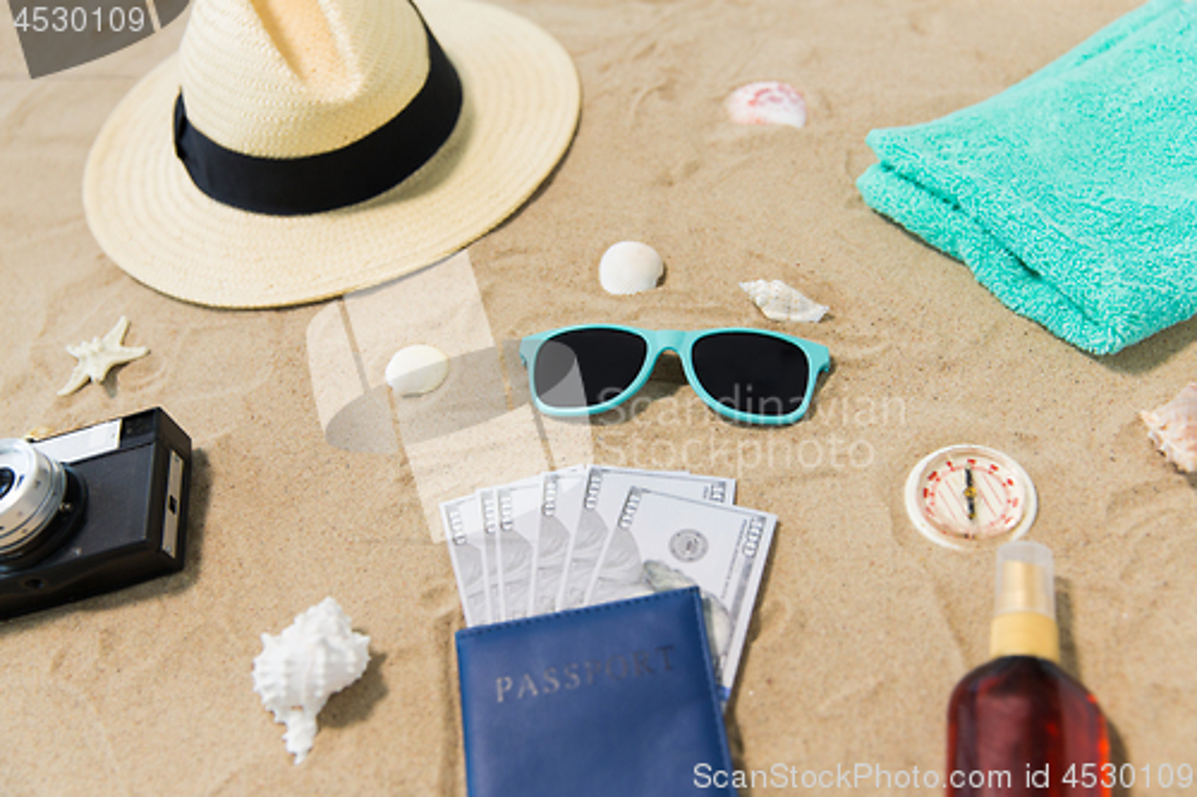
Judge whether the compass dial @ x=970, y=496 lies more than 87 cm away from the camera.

no

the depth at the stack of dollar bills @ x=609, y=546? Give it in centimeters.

40.3

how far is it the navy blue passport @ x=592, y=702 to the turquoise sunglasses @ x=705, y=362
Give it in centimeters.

16.5

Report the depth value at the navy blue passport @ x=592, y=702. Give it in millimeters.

360

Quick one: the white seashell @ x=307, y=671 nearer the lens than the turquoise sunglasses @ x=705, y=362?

yes

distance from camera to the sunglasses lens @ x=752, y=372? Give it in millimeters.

439

